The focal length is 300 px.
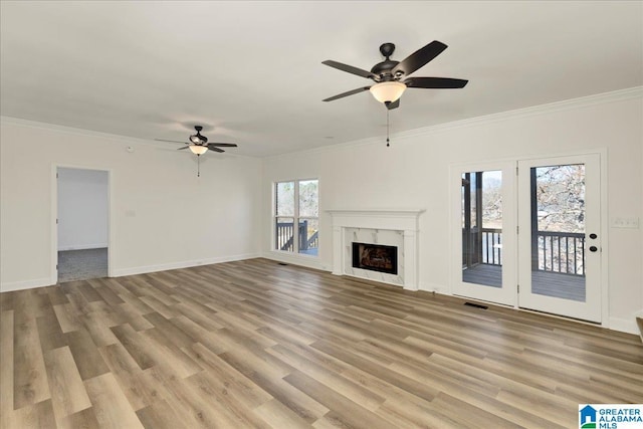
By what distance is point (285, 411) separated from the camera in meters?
2.12

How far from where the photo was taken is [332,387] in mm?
2400

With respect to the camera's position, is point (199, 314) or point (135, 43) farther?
point (199, 314)

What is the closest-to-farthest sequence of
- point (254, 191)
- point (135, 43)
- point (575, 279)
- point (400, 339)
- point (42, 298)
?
point (135, 43), point (400, 339), point (575, 279), point (42, 298), point (254, 191)

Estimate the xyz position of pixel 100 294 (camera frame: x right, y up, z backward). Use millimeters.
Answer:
(-3510, -1279, -4840)

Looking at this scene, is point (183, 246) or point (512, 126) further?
point (183, 246)

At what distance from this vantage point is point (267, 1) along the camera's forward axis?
2.05 meters

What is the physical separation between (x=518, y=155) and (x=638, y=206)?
4.49 ft

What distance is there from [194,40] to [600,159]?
4.62 m

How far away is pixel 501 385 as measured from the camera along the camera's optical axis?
2.42 meters

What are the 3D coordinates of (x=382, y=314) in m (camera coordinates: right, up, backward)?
(0.80, -1.32, -3.99)

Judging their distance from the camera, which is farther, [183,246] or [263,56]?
[183,246]

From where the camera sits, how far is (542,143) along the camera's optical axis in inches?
160

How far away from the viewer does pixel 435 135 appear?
16.6 feet

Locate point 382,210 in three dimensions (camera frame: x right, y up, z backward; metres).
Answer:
(1.12, 0.07, -5.61)

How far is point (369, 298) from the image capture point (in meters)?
4.70

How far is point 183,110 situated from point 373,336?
12.9ft

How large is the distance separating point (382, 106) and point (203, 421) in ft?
12.8

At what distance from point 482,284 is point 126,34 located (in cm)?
521

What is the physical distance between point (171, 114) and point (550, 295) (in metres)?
5.88

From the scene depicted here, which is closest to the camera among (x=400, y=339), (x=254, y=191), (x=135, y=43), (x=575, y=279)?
(x=135, y=43)

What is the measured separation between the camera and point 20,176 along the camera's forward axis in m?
5.07

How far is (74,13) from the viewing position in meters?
2.21
